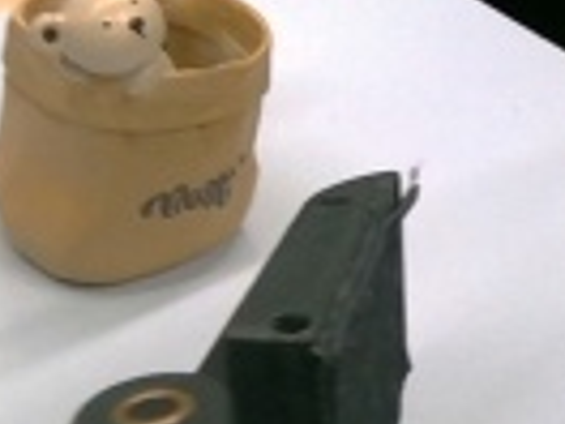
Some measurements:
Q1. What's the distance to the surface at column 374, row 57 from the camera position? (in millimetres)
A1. 486

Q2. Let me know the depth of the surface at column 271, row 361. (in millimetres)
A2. 79

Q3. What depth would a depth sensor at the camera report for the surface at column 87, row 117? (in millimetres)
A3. 285

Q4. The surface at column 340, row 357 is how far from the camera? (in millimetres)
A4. 80

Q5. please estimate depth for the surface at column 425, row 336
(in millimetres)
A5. 320

